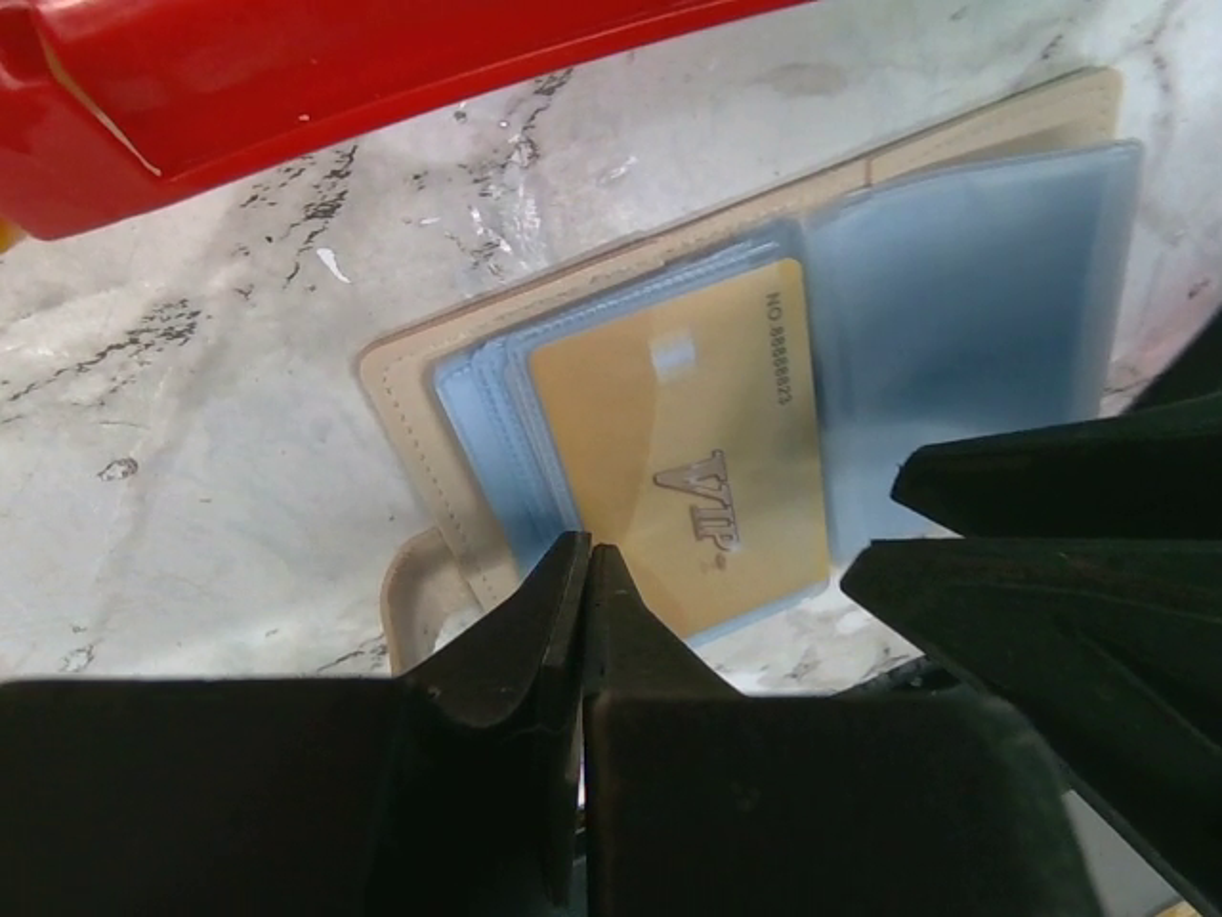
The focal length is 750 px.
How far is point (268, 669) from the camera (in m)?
0.16
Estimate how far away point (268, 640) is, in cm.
15.5
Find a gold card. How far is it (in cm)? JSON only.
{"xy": [676, 402], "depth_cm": 14.7}
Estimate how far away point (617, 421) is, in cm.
14.5
